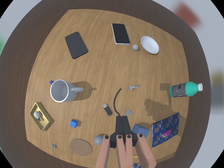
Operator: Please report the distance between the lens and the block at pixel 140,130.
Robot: 245 mm
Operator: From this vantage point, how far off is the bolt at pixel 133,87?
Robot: 306 mm
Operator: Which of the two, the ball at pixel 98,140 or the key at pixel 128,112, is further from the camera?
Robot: the key
